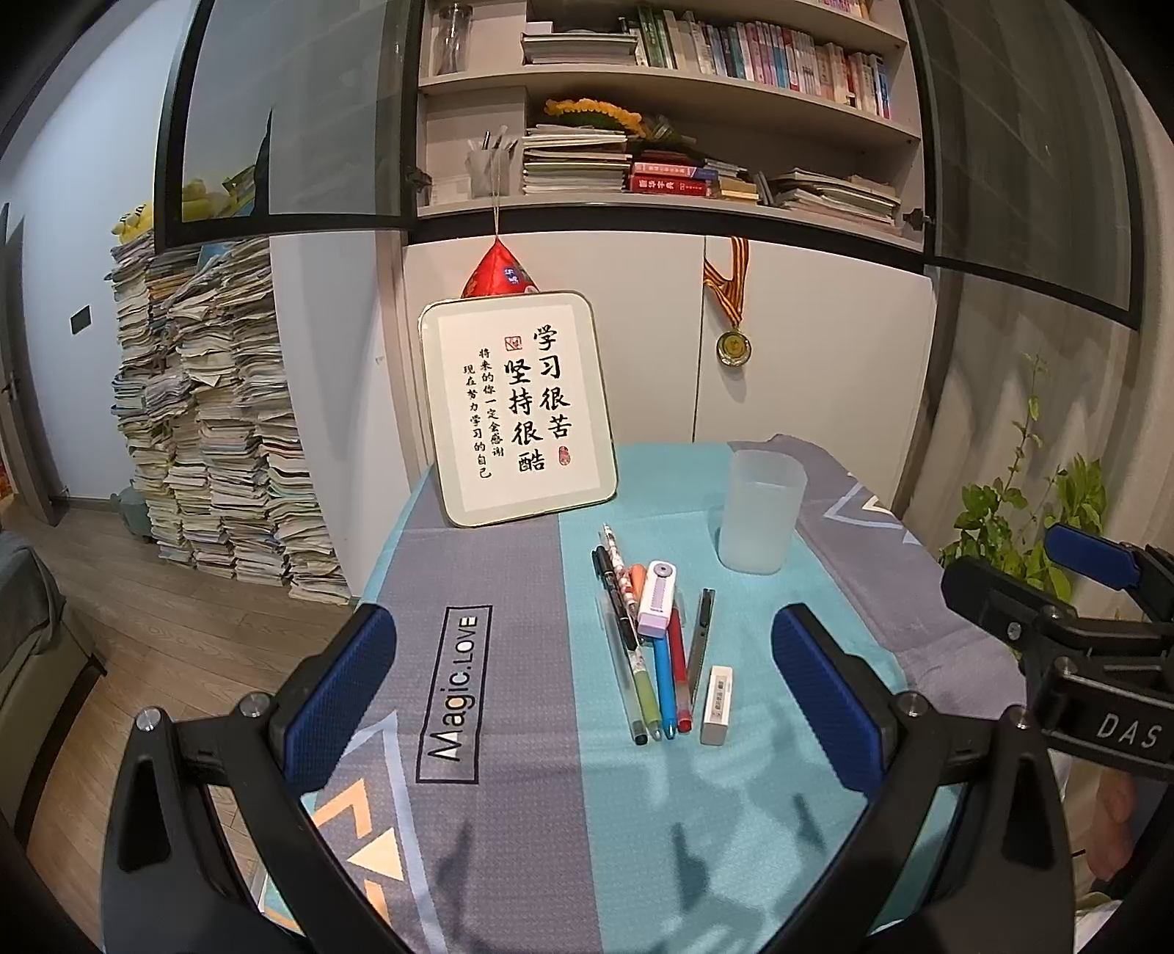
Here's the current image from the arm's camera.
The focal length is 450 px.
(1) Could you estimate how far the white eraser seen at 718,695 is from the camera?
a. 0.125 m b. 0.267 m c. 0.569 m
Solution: b
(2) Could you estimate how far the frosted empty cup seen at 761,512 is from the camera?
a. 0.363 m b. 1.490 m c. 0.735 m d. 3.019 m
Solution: a
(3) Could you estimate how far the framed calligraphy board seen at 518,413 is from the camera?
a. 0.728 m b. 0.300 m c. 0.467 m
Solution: c
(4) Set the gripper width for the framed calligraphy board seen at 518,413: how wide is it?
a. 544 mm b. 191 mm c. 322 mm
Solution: b
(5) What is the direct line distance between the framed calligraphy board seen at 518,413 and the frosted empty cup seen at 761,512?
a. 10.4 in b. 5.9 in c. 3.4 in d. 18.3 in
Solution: a
